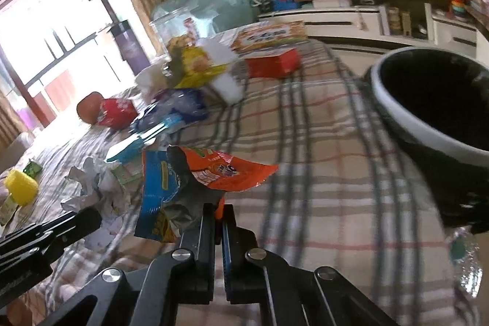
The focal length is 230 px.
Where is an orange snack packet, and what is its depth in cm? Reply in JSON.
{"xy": [210, 173], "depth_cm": 13.0}
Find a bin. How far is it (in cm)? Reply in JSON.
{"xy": [393, 116], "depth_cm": 13.8}
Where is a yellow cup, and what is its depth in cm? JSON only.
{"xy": [21, 191], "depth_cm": 34.8}
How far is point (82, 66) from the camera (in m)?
2.915
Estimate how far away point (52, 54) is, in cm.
254.5
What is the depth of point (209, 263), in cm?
7.8
